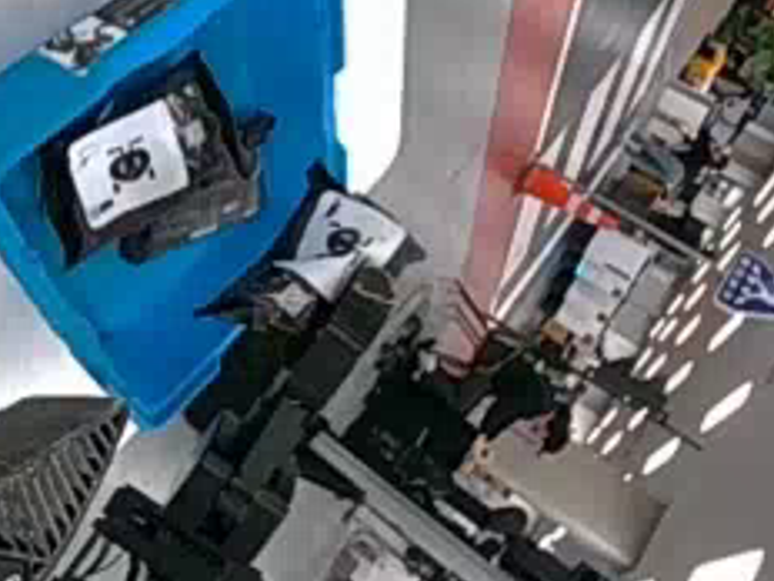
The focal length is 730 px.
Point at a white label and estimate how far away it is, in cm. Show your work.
Position in the image: (125, 158)
Opposite edges: (77, 188), (178, 144)
Size in pixels = sqrt((178 - 77)^2 + (188 - 144)^2) = 110 px
Physical size ≈ 6.2 cm
Distance = focal length * physical size / size in pixels = 730 * 6.2 / 110 = 41.1 cm
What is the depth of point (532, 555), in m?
2.172
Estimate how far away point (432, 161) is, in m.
3.454
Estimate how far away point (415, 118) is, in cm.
300.0
